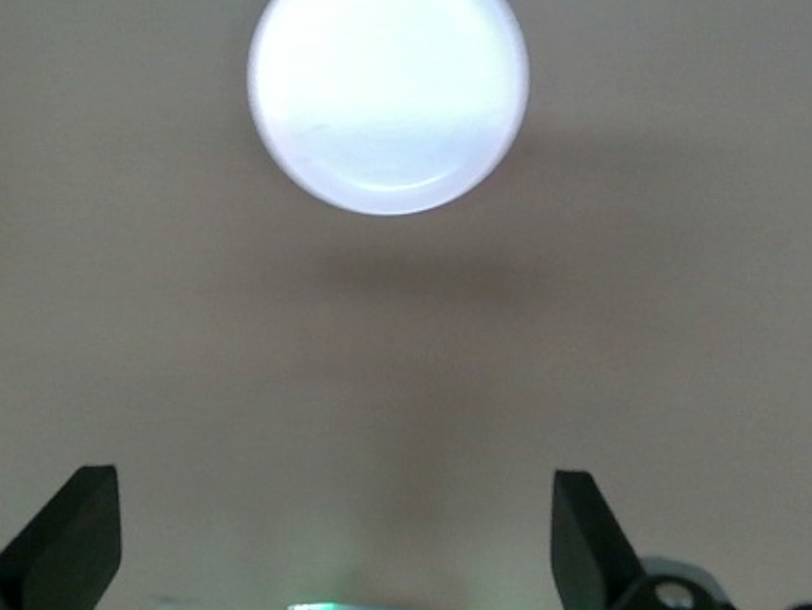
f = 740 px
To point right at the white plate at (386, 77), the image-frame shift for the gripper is up.
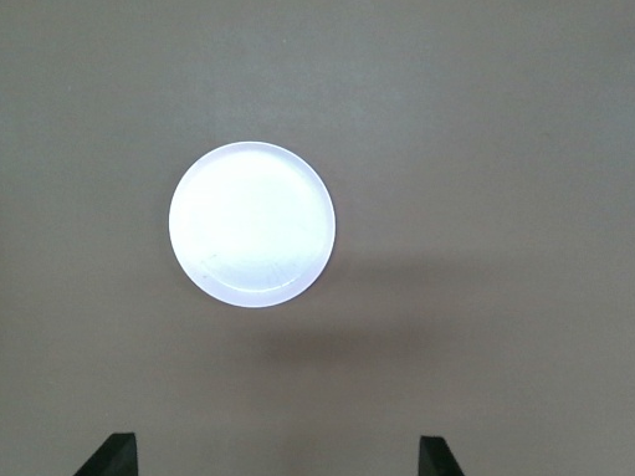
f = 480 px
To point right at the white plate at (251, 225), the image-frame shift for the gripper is up.
